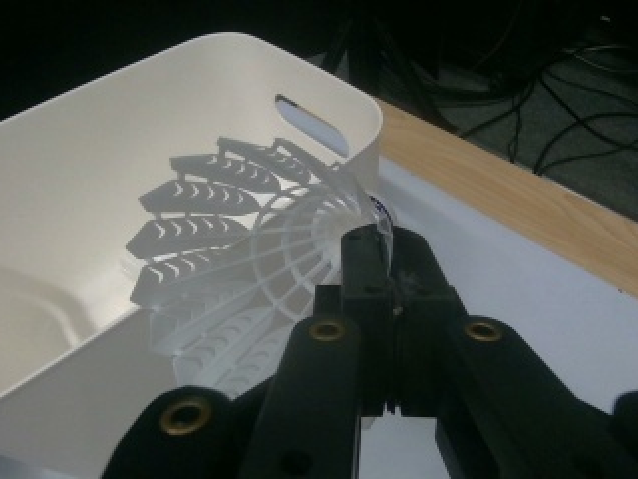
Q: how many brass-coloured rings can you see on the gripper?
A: Three
Q: What is the depth value of the bin at (x=62, y=200)? No need to be exact. Don't use digits.
A: Three hundred twenty-two millimetres
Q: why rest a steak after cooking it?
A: Resting lets the juices settle so less runs out when you cut it.
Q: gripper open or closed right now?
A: It's closed on the object it's holding.
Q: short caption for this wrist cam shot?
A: Gripper holding a white shuttlecock by a bin
